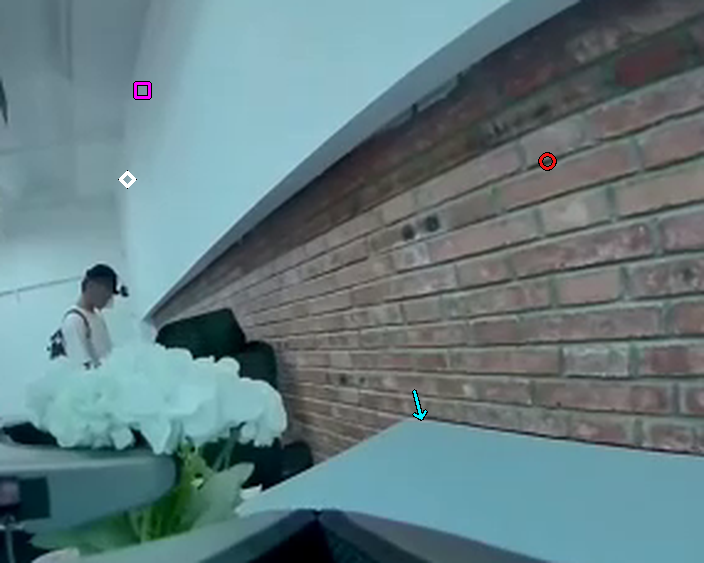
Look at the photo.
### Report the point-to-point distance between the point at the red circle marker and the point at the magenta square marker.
Best guess: 2644 mm.

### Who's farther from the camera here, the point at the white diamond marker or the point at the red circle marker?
The point at the white diamond marker is more distant.

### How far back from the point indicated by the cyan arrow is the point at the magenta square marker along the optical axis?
It's 1347 mm farther away.

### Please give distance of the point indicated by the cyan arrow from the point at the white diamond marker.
Somewhere around 3696 mm.

